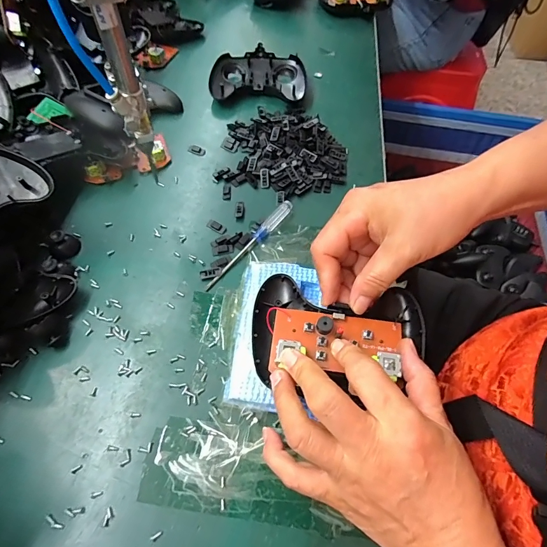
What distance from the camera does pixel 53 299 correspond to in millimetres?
299

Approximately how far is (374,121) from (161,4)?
40.1 centimetres

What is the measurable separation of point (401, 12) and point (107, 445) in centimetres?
111.2

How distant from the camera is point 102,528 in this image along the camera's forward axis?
22.6cm

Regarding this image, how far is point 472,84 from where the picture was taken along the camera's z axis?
1.049 m

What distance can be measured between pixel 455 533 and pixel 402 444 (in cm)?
5.3

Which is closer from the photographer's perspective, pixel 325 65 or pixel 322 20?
pixel 325 65

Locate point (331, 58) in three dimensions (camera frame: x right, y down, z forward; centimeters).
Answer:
(8.3, -31.0, 51.7)

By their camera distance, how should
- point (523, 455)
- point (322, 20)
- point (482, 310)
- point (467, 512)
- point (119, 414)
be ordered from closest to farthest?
point (467, 512) < point (523, 455) < point (119, 414) < point (482, 310) < point (322, 20)

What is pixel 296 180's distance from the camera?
0.376 m

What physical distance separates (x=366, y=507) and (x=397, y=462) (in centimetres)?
3.6

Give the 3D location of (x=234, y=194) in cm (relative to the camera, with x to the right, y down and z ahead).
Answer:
(-4.1, -8.2, 37.3)

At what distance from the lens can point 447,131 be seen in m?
1.073

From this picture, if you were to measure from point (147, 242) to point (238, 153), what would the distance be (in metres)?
0.147

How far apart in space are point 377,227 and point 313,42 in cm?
44.2

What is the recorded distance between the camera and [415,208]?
22.5 cm

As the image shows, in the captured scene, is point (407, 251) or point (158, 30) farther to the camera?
point (158, 30)

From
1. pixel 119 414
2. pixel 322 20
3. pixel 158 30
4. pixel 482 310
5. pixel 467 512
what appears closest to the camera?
pixel 467 512

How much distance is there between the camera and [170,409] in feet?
0.866

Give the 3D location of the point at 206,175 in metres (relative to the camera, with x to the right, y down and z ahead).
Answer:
(-0.073, -0.106, 0.389)

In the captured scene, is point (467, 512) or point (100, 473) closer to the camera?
point (467, 512)

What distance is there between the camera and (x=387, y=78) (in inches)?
40.68

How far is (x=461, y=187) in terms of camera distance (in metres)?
0.224
